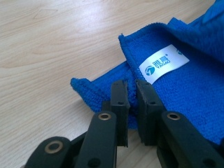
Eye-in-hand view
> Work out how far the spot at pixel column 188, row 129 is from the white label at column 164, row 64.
0.087 meters
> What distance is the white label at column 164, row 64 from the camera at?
0.139 meters
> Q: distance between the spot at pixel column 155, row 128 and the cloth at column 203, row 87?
0.077 meters
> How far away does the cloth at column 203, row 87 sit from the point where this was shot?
0.127 meters
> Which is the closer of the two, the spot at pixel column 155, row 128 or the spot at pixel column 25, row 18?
the spot at pixel column 155, row 128
